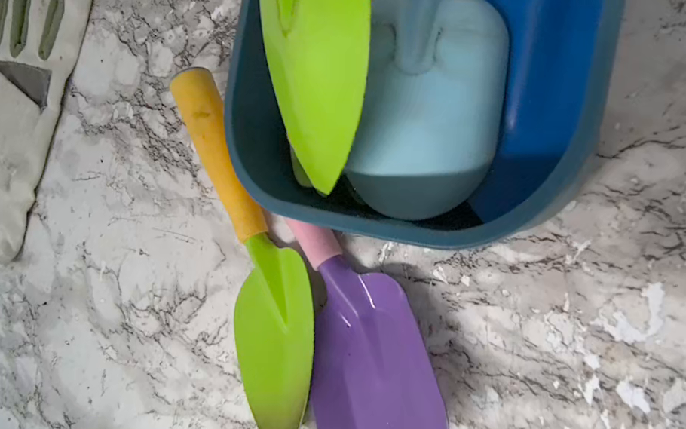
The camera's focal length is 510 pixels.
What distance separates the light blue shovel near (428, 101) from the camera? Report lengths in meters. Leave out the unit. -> 0.200
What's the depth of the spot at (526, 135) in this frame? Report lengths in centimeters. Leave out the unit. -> 20.2
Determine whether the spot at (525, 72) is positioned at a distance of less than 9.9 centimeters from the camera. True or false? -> false
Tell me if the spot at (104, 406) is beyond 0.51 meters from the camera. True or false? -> false
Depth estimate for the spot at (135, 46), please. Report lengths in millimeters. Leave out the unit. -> 412
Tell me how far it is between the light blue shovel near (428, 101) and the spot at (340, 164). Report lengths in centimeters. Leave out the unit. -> 4.5
